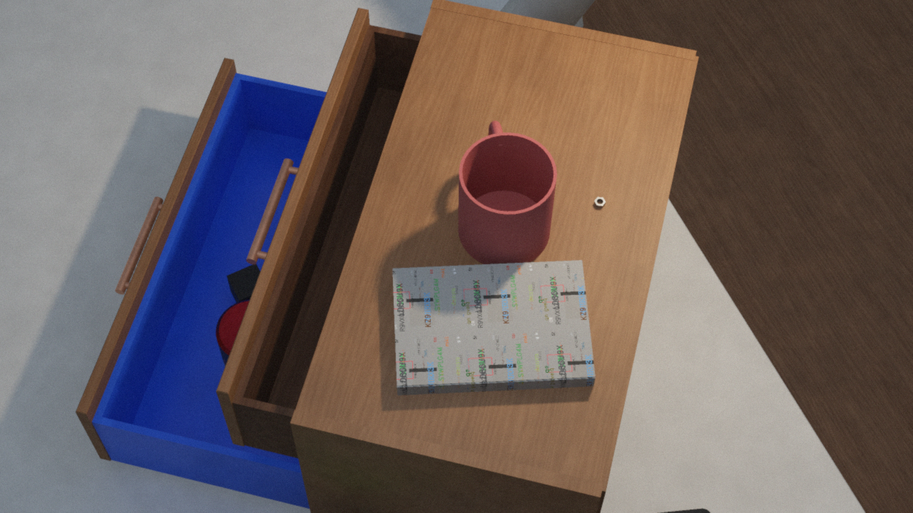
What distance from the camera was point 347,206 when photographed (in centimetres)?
158.8

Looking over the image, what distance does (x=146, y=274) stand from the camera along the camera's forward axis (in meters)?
1.57

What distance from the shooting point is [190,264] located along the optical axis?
1692 mm

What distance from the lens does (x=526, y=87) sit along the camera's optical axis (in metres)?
1.50

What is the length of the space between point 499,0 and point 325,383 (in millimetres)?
786

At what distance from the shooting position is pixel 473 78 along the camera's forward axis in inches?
59.20

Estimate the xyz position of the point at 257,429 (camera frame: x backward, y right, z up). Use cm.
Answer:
(-140.4, -19.2, -16.8)

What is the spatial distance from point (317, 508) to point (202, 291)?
338 mm

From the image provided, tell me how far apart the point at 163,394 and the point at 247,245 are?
21.0 cm

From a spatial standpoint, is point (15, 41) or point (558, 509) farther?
point (15, 41)

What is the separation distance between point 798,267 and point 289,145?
1.15 meters

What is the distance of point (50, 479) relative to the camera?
159.5 cm

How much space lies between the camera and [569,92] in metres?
1.50

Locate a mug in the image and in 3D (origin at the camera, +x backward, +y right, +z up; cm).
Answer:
[506,187], at (-142.4, 4.9, 6.8)

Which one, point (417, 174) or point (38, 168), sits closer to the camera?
point (417, 174)

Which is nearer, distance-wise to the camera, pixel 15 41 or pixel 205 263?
pixel 205 263

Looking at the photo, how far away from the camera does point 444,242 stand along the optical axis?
1404 millimetres

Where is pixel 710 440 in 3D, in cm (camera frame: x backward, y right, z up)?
(-162.4, 28.3, -20.6)
